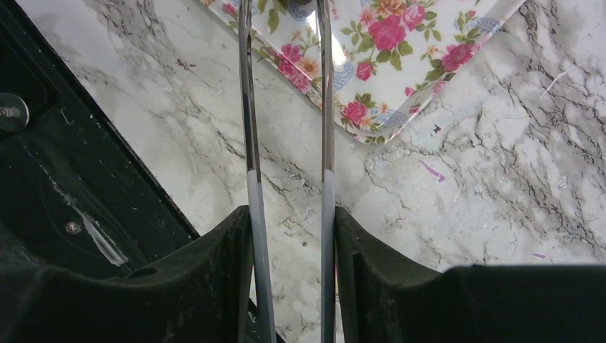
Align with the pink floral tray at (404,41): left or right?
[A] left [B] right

B

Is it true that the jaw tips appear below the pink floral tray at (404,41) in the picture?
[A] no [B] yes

B

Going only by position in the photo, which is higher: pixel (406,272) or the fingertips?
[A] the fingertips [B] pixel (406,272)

A

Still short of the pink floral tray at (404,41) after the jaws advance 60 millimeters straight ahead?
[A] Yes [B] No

A

